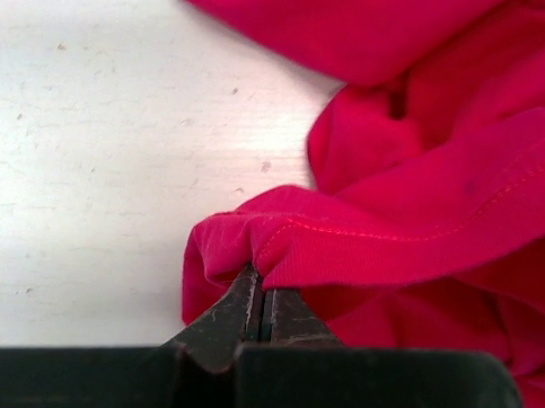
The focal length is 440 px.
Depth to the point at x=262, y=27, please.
About 235 mm
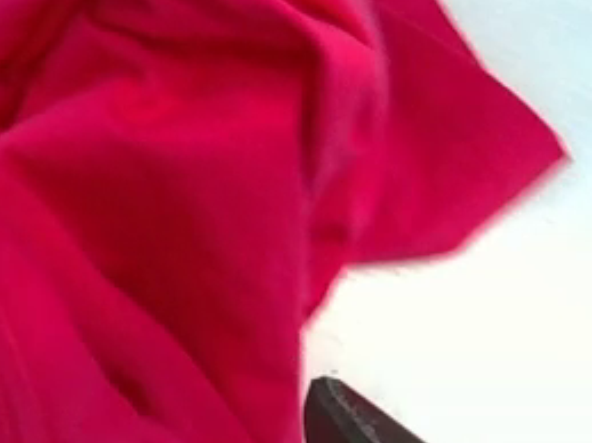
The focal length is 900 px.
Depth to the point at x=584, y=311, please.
About 343 mm
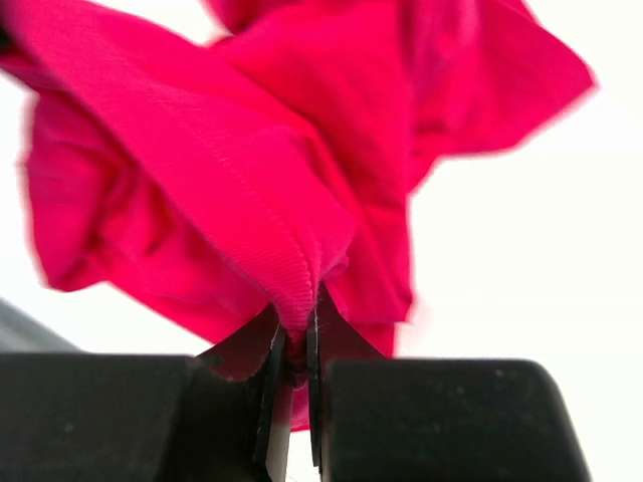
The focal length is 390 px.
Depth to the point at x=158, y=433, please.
About 30 mm
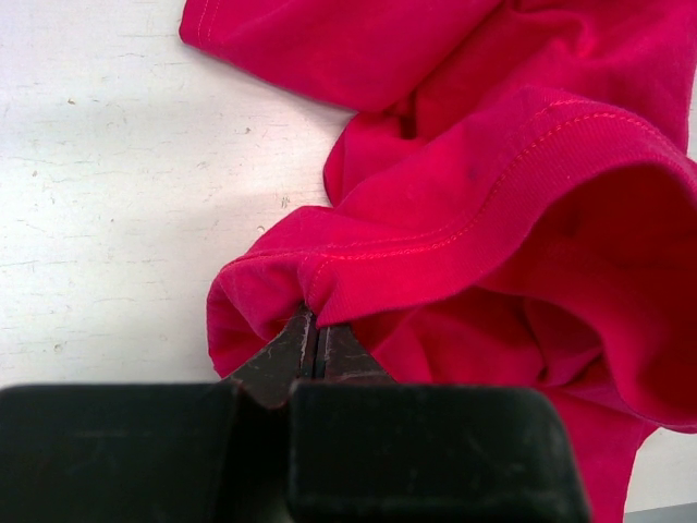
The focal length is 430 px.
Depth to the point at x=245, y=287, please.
About 142 mm
